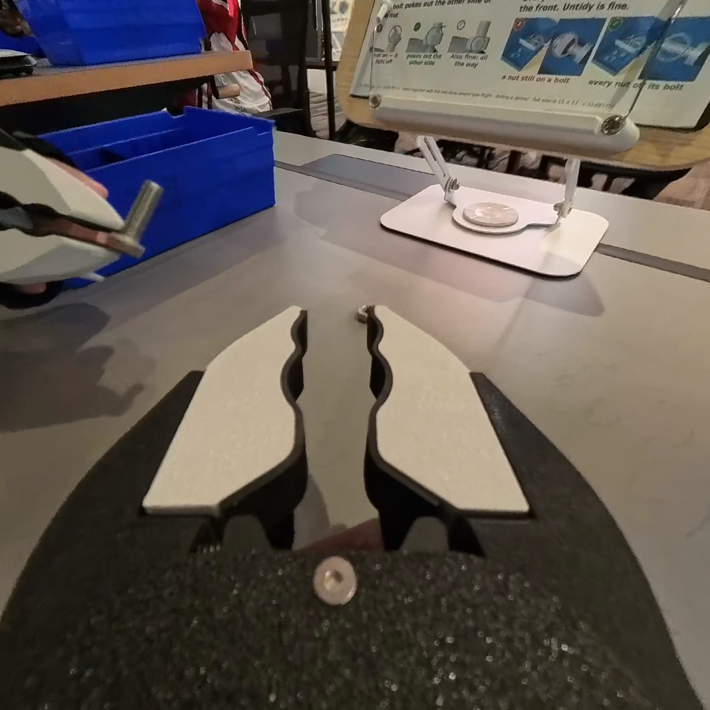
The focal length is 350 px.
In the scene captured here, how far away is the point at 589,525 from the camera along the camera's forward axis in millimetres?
64

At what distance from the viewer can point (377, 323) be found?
0.378 ft

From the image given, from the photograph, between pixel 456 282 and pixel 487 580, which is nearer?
pixel 487 580

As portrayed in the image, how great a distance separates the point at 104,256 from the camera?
16.4cm

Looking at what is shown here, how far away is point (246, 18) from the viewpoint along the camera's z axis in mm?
1412

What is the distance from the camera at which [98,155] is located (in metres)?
0.445

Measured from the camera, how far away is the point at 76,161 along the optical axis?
0.431m

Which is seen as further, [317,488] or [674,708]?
[317,488]

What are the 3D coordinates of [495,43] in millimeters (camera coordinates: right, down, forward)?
(110, -249, 272)

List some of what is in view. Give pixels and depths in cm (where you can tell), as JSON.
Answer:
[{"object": "blue divided bin", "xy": [200, 171], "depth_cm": 37.1}, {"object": "instruction sheet", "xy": [555, 7], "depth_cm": 24.8}, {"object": "white stand", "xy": [496, 230], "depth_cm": 39.3}, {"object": "small nut", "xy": [360, 313]}, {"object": "bolt", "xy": [141, 217], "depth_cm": 16.2}]

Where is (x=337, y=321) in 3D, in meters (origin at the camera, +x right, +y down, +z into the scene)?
(-0.016, -0.031, 0.302)

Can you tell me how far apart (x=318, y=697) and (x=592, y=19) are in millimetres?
376

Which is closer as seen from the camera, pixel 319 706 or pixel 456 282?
pixel 319 706

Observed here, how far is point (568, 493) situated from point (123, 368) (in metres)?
0.296

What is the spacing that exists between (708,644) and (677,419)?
121mm

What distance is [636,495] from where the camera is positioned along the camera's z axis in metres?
0.197

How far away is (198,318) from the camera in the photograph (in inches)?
12.13

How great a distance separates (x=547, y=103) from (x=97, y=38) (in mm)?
845
